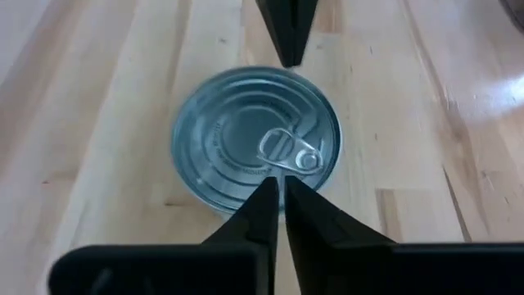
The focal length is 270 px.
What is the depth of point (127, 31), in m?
0.215
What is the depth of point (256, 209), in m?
0.075
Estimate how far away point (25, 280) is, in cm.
13.4
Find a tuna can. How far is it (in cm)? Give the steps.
Location: (257, 126)
Edges: (173, 157), (334, 112)
Apparent size = √((334 - 173)² + (157 - 112)²) = 167 px
Real size ≈ 8.5 cm
Distance = focal length · real size / apparent size = 270 · 8.5 / 167 = 13.7 cm
